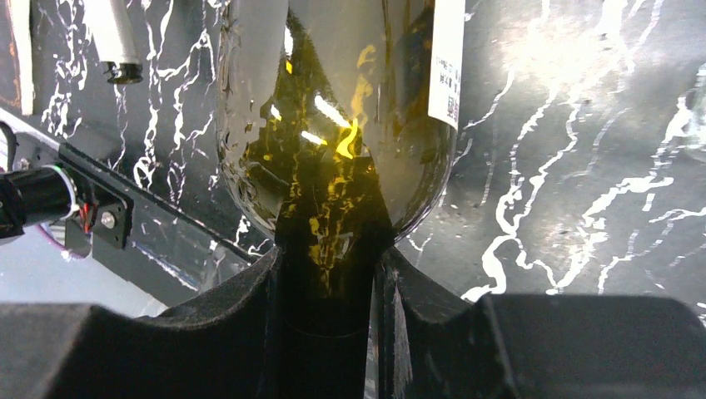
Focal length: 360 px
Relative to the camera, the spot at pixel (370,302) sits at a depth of 5 inches.
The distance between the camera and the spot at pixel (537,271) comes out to 10 inches.
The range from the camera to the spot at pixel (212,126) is 13 inches.
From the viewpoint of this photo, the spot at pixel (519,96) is 9 inches away.
